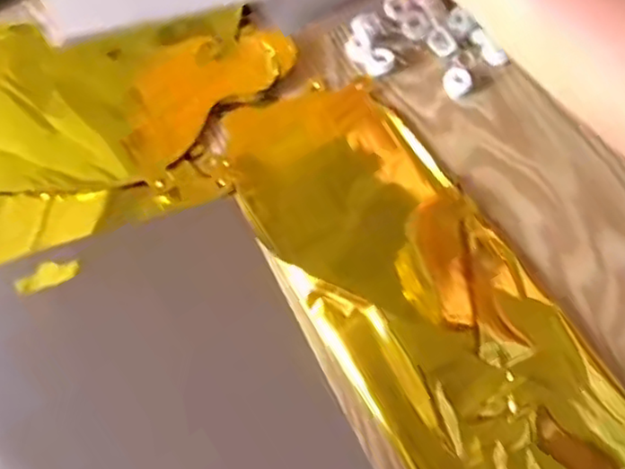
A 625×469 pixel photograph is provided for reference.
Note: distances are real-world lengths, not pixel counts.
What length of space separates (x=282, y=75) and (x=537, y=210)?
0.20m

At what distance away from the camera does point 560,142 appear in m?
0.45

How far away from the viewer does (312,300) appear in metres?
0.40

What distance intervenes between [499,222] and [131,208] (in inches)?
9.44

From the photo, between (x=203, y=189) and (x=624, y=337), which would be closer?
(x=624, y=337)

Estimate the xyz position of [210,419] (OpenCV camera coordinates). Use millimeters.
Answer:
(-61, 112, 391)

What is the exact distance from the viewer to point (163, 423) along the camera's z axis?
1.226ft

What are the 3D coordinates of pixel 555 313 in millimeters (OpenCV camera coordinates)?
(151, 49, 391)

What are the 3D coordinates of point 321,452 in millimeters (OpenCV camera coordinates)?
(6, 141, 413)

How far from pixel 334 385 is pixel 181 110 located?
217mm

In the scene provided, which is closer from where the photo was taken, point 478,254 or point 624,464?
point 624,464

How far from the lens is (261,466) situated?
0.40 m

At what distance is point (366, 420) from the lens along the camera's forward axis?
0.37 meters

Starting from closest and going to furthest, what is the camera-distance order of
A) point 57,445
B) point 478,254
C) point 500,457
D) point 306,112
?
point 57,445
point 500,457
point 478,254
point 306,112

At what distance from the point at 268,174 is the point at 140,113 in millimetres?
99

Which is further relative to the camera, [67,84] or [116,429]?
[67,84]

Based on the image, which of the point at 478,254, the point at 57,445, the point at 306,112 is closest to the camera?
the point at 57,445

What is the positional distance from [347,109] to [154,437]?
0.25 metres

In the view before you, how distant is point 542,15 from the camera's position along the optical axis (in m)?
0.33

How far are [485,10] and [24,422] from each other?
316 millimetres

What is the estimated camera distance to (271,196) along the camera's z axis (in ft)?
1.45

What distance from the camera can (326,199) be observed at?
441 mm

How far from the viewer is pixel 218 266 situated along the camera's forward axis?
419 millimetres
